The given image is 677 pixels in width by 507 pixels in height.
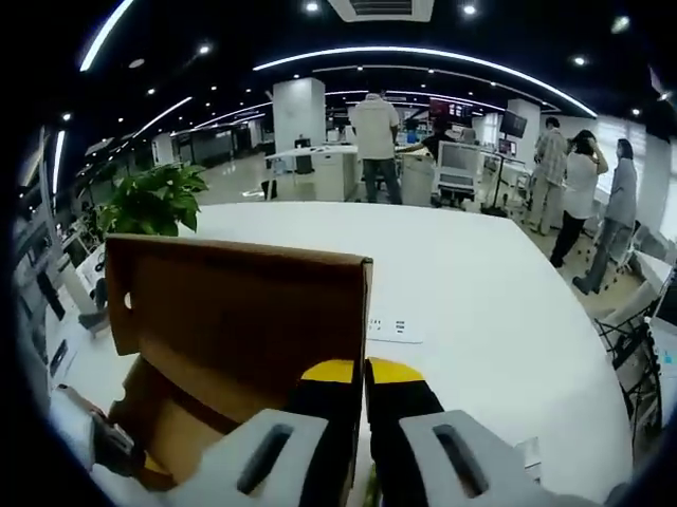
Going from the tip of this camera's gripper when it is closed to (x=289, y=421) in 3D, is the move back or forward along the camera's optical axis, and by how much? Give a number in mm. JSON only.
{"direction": "back", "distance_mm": 74}

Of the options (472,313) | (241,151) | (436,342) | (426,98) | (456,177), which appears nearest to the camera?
(436,342)

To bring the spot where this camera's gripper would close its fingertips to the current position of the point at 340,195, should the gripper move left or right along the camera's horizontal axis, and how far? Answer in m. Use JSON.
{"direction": "left", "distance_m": 0.234}

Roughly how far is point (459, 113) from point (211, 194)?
477.6 cm

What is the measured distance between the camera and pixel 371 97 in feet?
6.329

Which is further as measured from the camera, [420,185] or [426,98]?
[426,98]

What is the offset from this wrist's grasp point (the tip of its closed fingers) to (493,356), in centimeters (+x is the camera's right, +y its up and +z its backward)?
(20.9, -10.3, -15.5)

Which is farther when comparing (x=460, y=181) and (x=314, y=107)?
(x=314, y=107)

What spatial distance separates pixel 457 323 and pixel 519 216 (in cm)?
349.1

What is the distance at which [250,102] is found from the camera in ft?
14.893

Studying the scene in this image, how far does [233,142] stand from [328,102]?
9.701 feet

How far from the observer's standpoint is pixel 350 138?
4711 mm

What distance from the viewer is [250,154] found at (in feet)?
17.058

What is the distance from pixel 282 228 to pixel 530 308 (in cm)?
71.1

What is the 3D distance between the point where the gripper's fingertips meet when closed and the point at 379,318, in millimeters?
249

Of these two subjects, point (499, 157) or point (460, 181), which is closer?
point (460, 181)

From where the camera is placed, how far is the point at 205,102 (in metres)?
3.781

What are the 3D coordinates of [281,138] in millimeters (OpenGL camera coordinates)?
(-1844, 2970, -4751)

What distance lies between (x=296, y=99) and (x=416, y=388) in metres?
5.834

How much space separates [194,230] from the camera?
51.1 centimetres

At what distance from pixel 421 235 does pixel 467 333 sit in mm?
358

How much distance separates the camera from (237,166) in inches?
197.01

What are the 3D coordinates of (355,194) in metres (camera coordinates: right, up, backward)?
(-0.003, 0.950, -3.252)

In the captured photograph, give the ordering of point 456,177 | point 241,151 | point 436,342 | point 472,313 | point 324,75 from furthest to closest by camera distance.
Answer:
point 241,151 > point 324,75 > point 456,177 > point 472,313 > point 436,342

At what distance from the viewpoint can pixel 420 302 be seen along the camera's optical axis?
40.1 cm

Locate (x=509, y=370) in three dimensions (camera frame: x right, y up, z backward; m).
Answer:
(0.240, -0.176, -0.256)

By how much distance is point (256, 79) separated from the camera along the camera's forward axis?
355.9 centimetres
